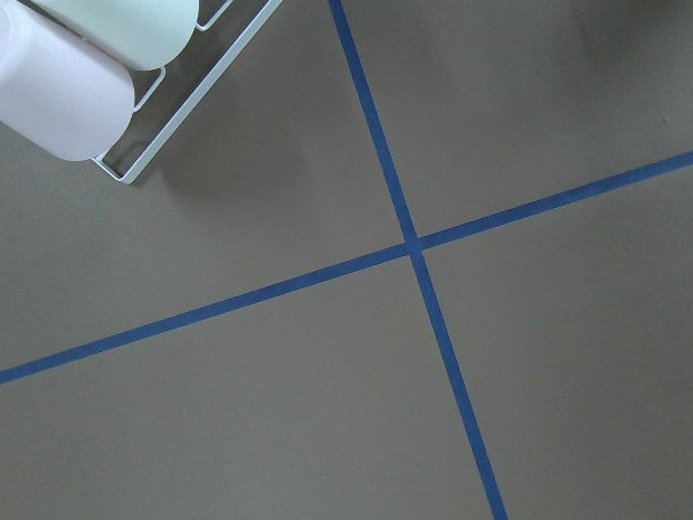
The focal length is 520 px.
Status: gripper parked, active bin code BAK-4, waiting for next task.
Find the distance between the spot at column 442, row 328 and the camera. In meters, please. 0.405 m
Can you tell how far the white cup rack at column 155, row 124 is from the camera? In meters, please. 0.434 m
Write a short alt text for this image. A white rack holding pale cups sits in the corner of a grey surface marked with crossing blue lines.
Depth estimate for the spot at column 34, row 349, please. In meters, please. 0.439 m
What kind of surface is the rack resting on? It is on a plain grey surface with blue stripes across it.
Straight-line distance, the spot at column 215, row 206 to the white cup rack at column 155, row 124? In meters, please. 0.086 m
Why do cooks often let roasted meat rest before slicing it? Resting helps the meat hold on to more of its juices when it is cut.
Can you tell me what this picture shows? It shows a mostly bare grey surface with two blue lines crossing on it, and part of a white rack with smooth, light-coloured cups at the upper left.
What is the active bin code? The active bin code is BAK-4.
